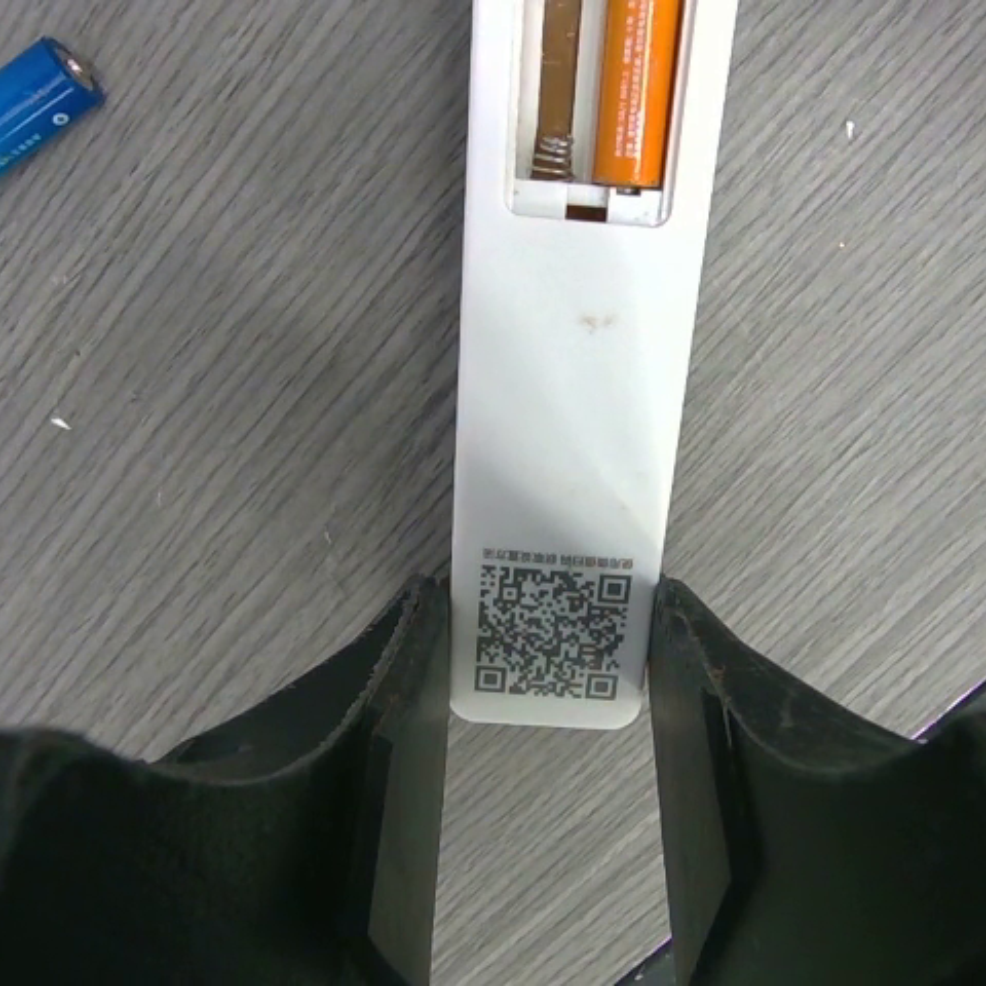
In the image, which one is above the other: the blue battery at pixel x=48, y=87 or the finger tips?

the blue battery at pixel x=48, y=87

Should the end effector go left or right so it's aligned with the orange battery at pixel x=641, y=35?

right

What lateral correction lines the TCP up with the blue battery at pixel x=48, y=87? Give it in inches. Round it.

3in to the left

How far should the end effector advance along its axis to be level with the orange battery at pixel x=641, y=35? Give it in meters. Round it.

0.04m

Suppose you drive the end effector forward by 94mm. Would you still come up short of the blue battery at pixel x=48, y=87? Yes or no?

no

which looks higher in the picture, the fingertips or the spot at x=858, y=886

the fingertips

